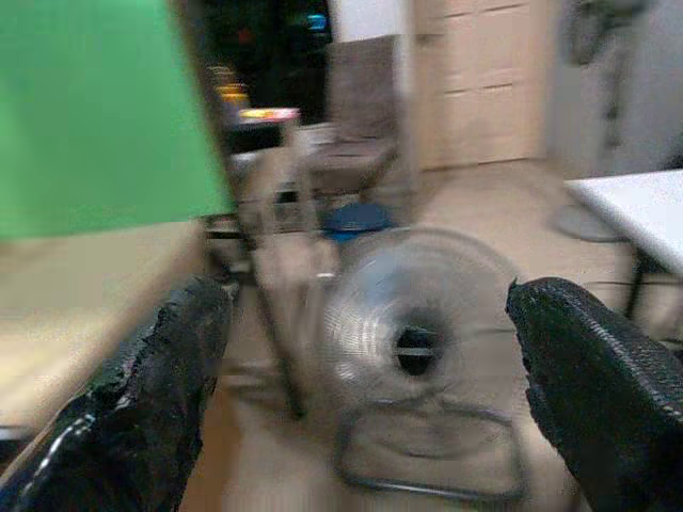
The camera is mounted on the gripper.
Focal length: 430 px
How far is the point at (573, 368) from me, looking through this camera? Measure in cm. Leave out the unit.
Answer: 7.6
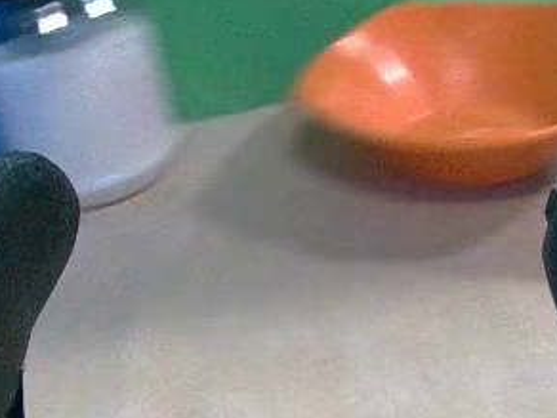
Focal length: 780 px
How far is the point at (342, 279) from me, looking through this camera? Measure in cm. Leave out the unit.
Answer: 35.5
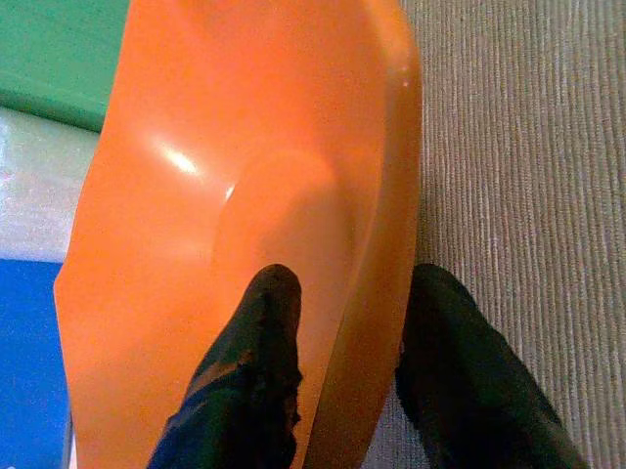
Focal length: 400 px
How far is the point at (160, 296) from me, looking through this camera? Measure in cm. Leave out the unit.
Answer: 21.0
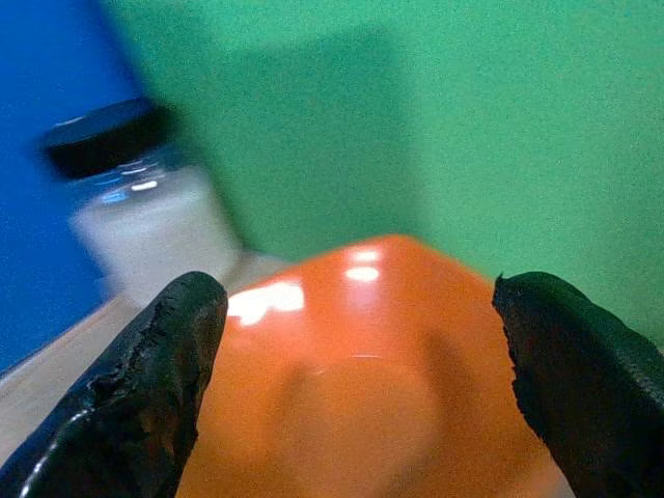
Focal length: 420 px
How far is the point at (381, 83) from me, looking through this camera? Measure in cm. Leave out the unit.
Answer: 21.5
